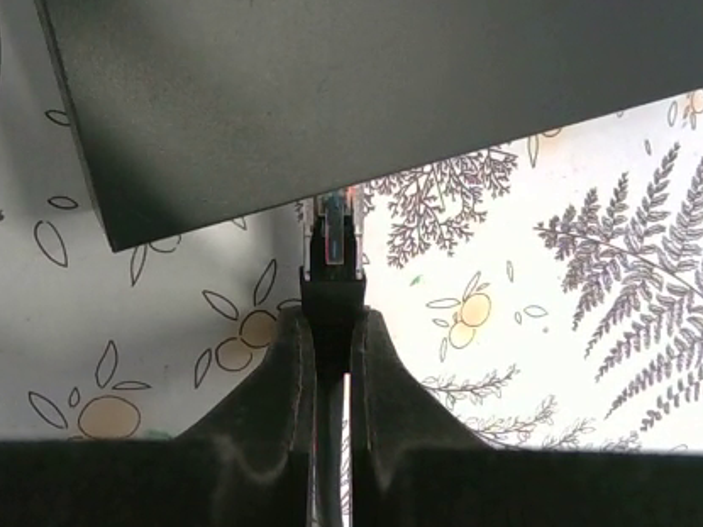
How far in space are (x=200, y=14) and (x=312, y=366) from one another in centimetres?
5.8

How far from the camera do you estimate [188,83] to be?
9.9 centimetres

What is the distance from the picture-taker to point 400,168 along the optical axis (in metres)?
0.121

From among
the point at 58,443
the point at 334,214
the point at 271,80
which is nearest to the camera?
the point at 58,443

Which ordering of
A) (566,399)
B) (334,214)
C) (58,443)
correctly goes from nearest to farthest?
(58,443), (334,214), (566,399)

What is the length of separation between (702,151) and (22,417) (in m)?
0.194

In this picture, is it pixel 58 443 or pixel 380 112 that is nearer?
pixel 58 443

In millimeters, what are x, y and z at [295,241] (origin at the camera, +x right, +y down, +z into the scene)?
(-12, -5, 146)

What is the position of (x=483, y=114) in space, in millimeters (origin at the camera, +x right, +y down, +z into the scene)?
(25, -28, 125)

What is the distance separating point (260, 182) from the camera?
110 mm

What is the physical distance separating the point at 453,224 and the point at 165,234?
81mm

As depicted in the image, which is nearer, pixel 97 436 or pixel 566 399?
pixel 97 436

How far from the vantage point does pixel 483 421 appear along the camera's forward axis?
195mm

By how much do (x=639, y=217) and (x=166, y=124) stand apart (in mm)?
149

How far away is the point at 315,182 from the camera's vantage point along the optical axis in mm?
115

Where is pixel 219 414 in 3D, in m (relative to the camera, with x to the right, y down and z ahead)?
(-0.017, 0.020, 0.088)

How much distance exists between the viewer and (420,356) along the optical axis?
175mm

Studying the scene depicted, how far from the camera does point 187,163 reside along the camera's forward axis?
103 mm

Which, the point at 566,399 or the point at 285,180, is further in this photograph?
the point at 566,399

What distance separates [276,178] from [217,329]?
0.047 meters

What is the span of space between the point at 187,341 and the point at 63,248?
0.033 meters

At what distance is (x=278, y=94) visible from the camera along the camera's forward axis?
10.6cm

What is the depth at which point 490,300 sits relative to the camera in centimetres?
18.0
